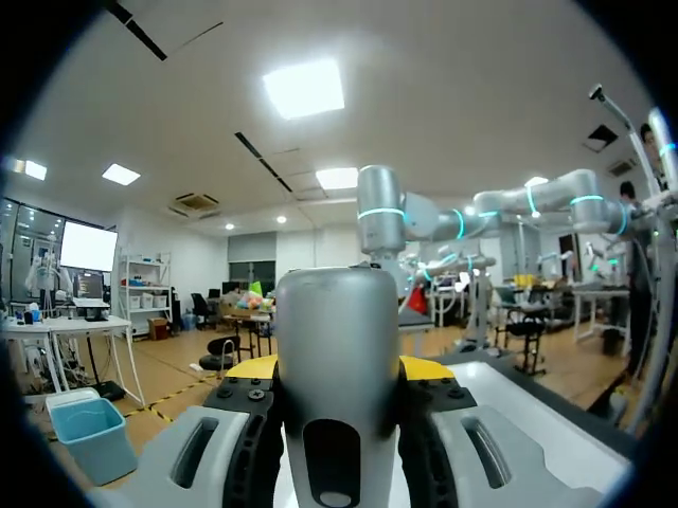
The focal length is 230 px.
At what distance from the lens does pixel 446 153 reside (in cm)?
250.9

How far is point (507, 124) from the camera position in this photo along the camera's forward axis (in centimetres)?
166.4

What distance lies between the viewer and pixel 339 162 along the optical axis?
280.2 centimetres

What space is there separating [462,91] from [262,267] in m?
5.366

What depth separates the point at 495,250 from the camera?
4.728 m

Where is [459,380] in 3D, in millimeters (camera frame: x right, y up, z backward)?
(302, -311, -474)

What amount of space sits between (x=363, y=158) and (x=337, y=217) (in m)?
2.264

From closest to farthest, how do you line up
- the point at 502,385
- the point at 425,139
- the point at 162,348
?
the point at 502,385
the point at 425,139
the point at 162,348

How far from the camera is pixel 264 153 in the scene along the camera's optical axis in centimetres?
243.2

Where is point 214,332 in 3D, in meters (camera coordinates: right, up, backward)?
(-2.764, -1.510, -4.046)

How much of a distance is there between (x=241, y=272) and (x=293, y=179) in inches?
131.62

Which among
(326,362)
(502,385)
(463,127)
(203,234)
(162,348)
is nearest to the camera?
(326,362)

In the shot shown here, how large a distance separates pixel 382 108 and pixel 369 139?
536 mm

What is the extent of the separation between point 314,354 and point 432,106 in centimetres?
241.3

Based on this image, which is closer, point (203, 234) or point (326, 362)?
point (326, 362)

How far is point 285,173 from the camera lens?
2.962 meters

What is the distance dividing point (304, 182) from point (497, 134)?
284.4 centimetres

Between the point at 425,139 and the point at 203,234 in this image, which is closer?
the point at 425,139

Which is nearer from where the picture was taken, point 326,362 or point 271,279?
point 326,362

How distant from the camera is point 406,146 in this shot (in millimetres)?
2440

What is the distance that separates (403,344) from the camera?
2.776 meters

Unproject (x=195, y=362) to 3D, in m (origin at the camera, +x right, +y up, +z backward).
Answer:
(-1.973, -1.333, -2.279)

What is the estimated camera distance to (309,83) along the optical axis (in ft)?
4.448
